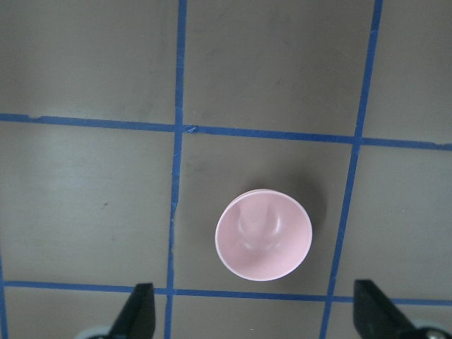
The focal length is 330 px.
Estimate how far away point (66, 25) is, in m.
0.389
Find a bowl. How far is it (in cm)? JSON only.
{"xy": [264, 229], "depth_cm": 45.6}
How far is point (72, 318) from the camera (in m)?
0.480
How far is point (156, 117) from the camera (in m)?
0.416
